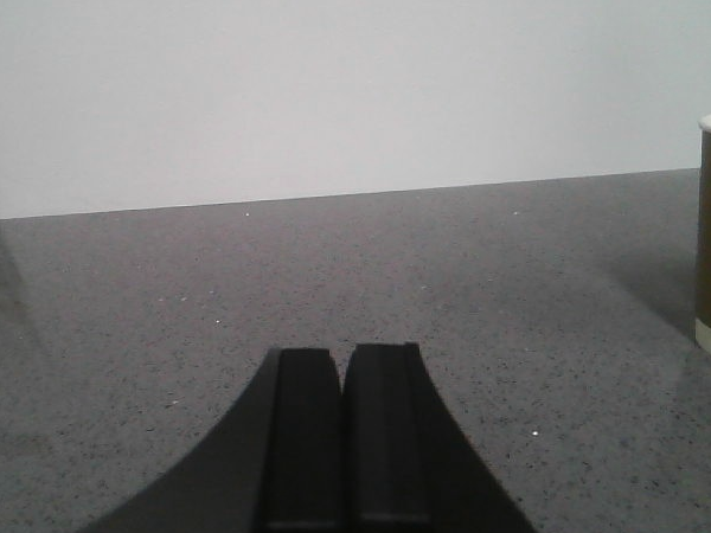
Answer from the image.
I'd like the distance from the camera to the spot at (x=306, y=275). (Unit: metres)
Approximately 0.48 m.
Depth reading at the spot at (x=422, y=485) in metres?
Estimated at 0.08 m.
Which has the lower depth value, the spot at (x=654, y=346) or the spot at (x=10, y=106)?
I'd say the spot at (x=654, y=346).
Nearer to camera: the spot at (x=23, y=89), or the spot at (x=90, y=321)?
The spot at (x=90, y=321), by the look of it.
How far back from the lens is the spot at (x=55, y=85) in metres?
It's 0.64 m away.
